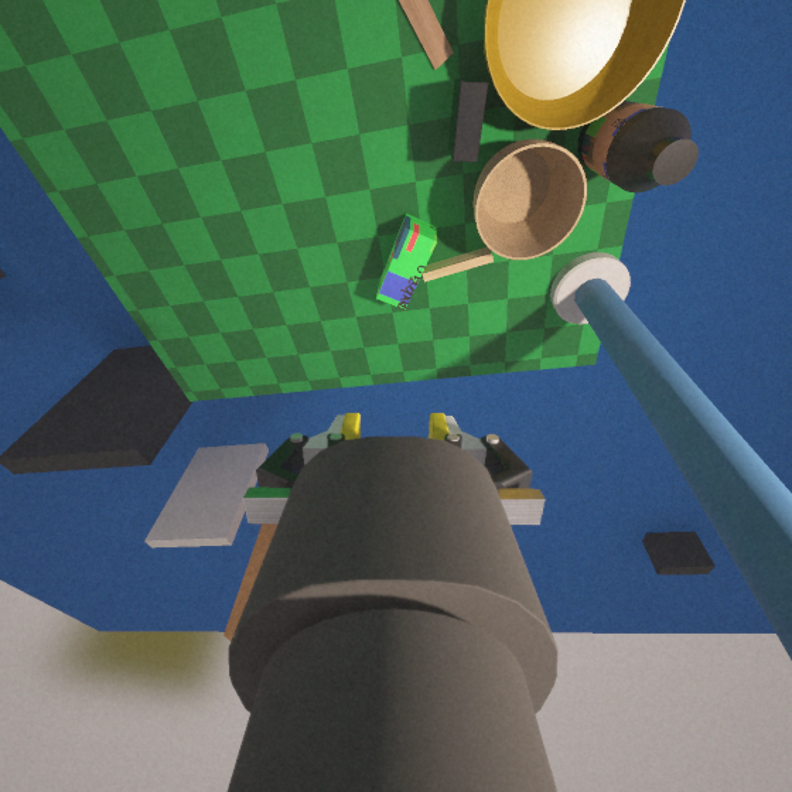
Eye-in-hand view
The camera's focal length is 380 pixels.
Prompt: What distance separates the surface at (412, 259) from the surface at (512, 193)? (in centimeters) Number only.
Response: 13

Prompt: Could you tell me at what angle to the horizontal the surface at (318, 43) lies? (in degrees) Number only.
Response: 0

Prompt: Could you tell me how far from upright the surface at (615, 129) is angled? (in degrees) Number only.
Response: 0

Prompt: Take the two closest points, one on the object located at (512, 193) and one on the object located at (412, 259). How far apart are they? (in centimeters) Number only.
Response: 4

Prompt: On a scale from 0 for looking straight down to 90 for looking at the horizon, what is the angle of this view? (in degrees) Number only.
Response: 41

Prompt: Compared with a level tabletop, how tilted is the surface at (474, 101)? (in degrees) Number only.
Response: 0

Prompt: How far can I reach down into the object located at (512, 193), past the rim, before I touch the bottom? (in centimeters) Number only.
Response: 7

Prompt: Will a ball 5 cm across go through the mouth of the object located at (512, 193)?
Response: yes

